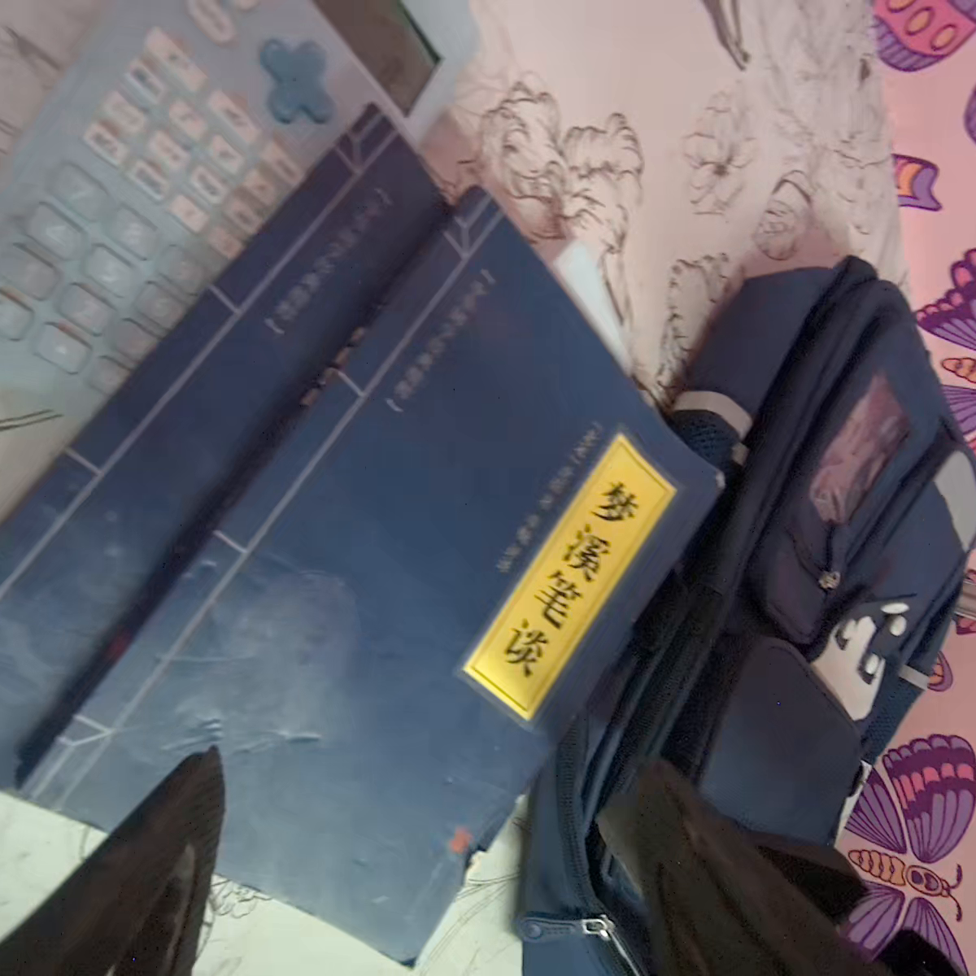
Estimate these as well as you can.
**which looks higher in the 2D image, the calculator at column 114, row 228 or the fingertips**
the calculator at column 114, row 228

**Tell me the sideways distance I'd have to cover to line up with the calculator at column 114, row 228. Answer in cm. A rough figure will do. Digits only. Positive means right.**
-8

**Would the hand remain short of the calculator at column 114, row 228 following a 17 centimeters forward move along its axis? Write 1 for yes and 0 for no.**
0

